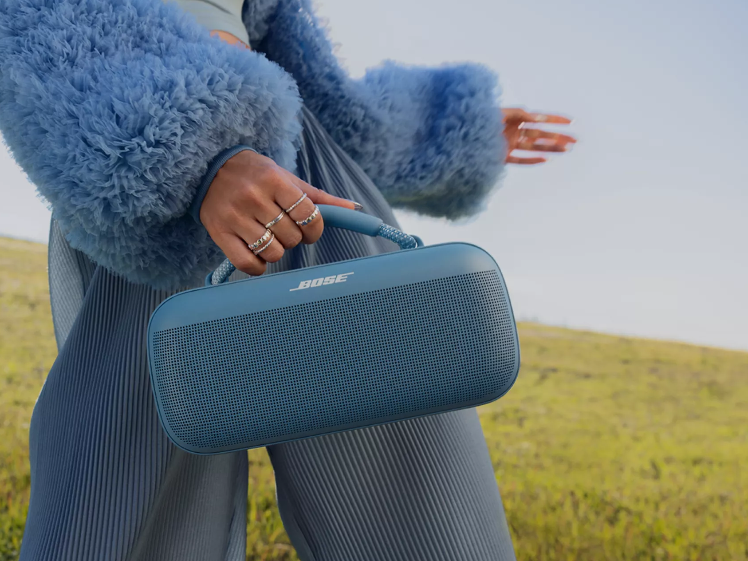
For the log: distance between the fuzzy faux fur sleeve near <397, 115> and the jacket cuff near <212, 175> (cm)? Approx. 34 centimetres
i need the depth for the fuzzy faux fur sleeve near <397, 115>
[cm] Approx. 86 centimetres
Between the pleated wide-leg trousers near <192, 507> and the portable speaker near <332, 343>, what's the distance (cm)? Approx. 22 centimetres
